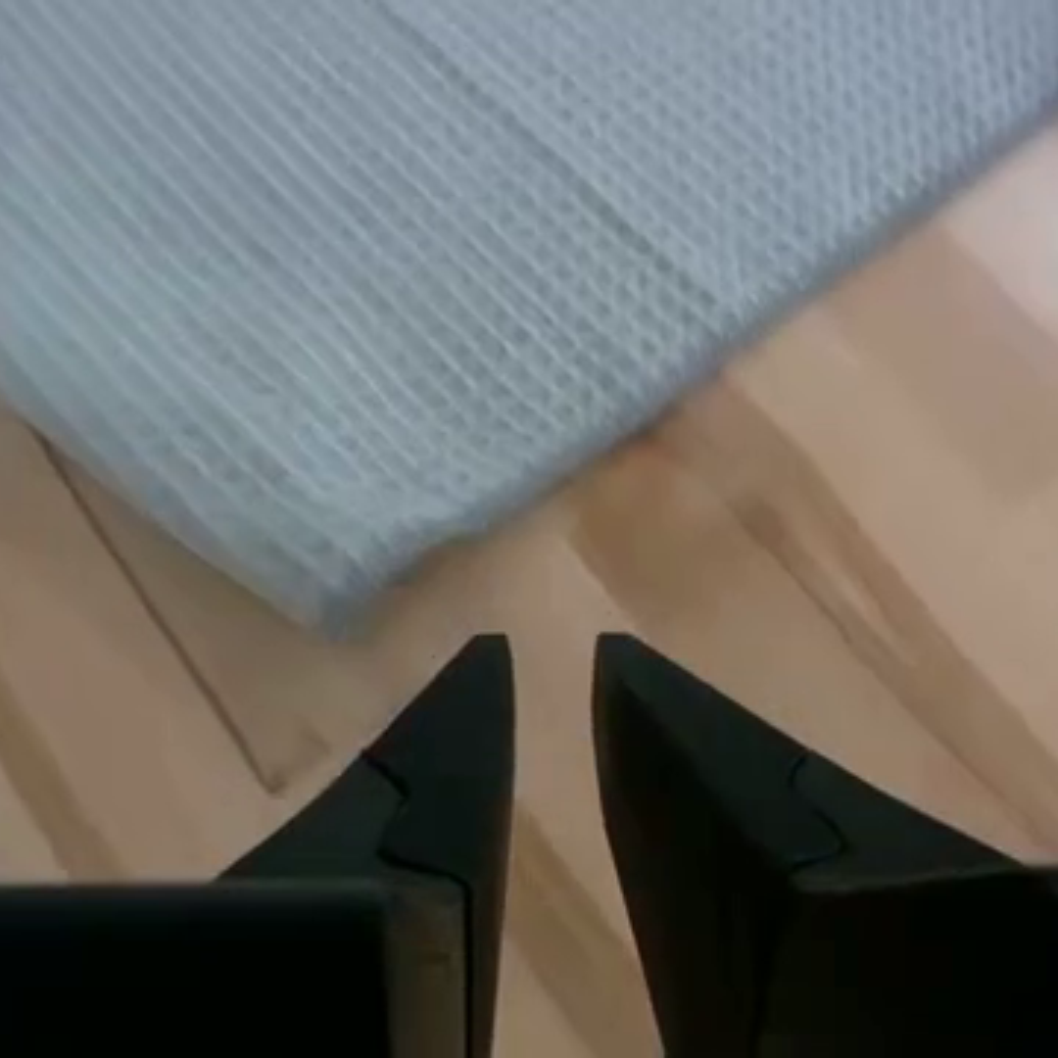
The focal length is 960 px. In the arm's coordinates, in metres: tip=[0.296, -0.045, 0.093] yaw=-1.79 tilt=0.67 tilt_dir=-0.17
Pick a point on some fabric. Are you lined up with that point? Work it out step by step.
Fabric: pixel (336, 248)
Spot straight below the gripper: (545, 755)
Offset right in the picture ≈ -0.050 m
Offset up in the picture ≈ 0.125 m
Picture right, in the arm's axes = (cos(yaw), sin(yaw)) = (cos(-1.79), sin(-1.79)) = (-0.217, -0.976)
Picture up, in the arm's axes = (-sin(yaw), cos(yaw)) = (0.976, -0.217)
Move = offset right * picture right + offset up * picture up = -0.050 * (-0.217, -0.976) + 0.125 * (0.976, -0.217) = (0.133, 0.022) m
New position = tip + move = (0.296, -0.045) + (0.133, 0.022) = (0.429, -0.023) m
Distance to move = sqrt(0.133^2 + 0.022^2) = 0.135 m
Lined up (within 0.02 m)? 0.135 >= 0.02, so no
